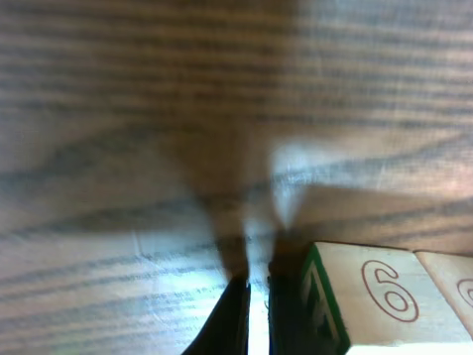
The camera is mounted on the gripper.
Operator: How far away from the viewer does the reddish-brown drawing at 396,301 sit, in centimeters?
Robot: Roughly 8 cm from the viewpoint.
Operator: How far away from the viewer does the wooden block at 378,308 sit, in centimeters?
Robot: Roughly 7 cm from the viewpoint.
